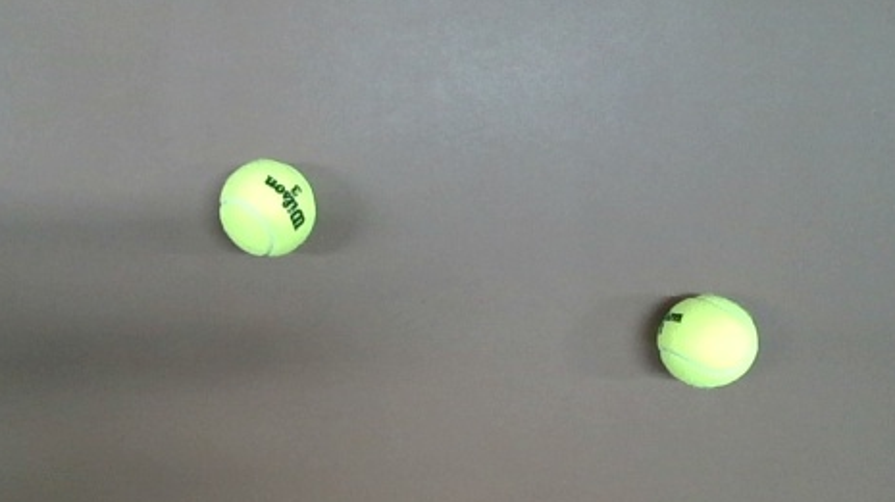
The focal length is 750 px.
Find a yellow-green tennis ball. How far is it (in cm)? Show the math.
Pixel: (266, 206)
Edge pixels: (220, 207), (314, 207)
Span in pixels = 314 - 220 = 94 px
Actual span: about 6.5 cm
Distance = focal length * actual span / span in pixels = 750 * 6.5 / 94 = 51.9 cm
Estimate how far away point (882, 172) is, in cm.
55.9
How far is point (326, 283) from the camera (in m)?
0.576
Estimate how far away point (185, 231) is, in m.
0.569
